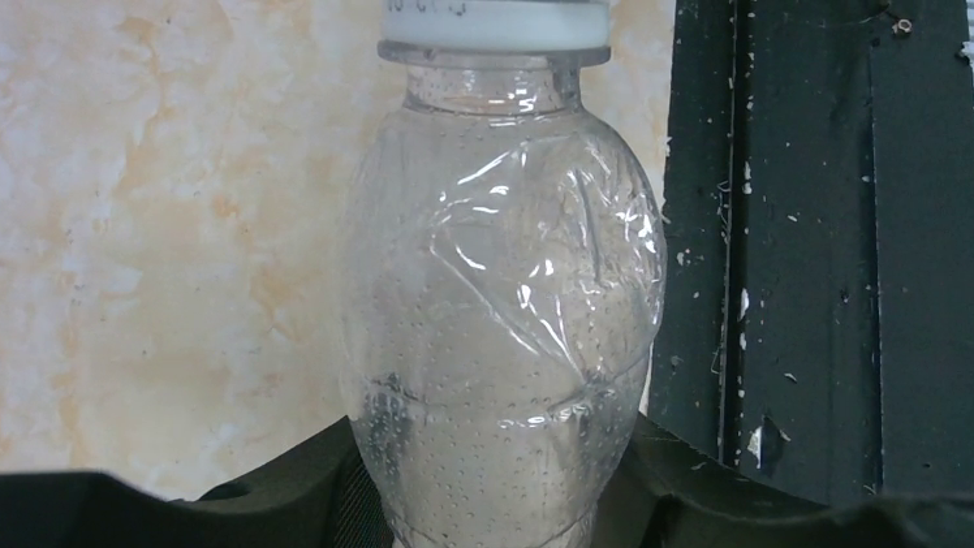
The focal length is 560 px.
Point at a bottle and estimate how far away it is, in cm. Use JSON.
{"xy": [503, 246], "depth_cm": 7.2}
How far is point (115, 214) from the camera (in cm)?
26.4
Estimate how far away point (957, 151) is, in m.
0.277
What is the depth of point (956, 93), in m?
0.284
